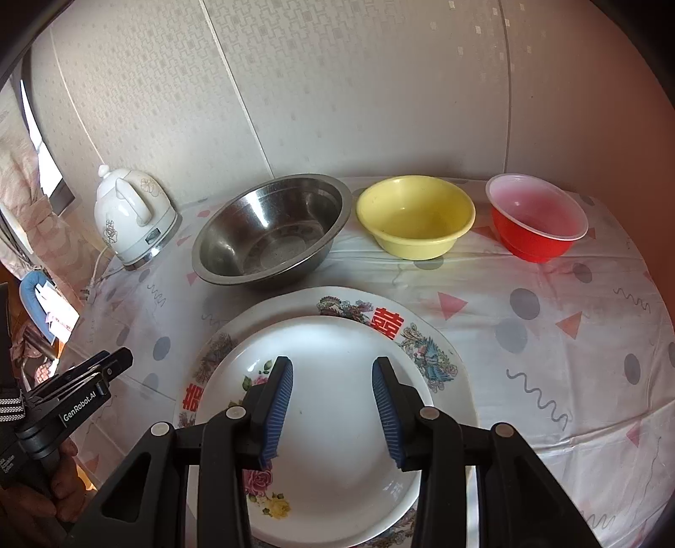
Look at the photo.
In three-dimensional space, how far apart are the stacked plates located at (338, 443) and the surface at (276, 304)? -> approximately 0.11 meters
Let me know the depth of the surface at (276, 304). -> approximately 0.20 meters
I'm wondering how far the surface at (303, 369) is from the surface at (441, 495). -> approximately 0.15 meters
